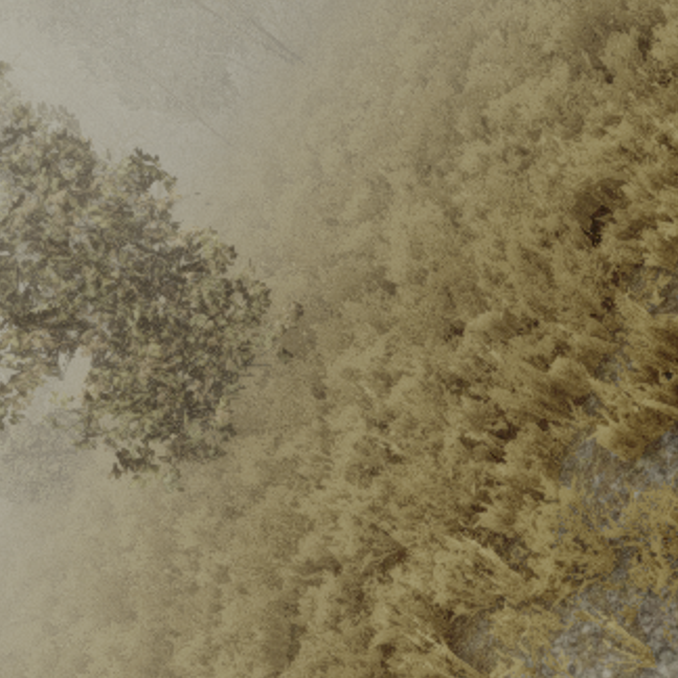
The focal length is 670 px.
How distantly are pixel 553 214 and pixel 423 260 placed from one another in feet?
5.57

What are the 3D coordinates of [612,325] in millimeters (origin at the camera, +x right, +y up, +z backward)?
(1997, 96, -4649)

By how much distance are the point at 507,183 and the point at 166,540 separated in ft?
20.0

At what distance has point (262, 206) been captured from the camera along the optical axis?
15.4m

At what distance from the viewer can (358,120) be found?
12.8 m

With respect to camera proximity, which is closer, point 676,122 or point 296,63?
point 676,122

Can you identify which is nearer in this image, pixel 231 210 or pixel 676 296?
pixel 676 296

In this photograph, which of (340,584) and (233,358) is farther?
(233,358)

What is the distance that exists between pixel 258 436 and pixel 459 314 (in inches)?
134

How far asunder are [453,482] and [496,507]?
46cm

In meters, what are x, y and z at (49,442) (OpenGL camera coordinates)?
(-6.16, -2.31, -15.49)

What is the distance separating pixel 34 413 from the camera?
16.5m

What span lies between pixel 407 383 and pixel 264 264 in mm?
7134

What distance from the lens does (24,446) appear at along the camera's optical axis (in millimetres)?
15387

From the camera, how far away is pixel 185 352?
7.95 m

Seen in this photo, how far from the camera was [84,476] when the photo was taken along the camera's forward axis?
14.6 m

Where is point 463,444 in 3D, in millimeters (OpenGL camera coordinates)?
(1022, -857, -5256)

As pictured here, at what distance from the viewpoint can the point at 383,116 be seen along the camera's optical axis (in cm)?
1147

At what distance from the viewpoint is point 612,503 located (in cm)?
374

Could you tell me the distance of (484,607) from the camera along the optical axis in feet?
13.6

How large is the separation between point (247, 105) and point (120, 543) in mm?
18938

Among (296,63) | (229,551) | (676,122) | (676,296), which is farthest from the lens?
(296,63)

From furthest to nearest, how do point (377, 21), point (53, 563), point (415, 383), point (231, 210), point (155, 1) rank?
point (155, 1) > point (231, 210) > point (377, 21) > point (53, 563) > point (415, 383)
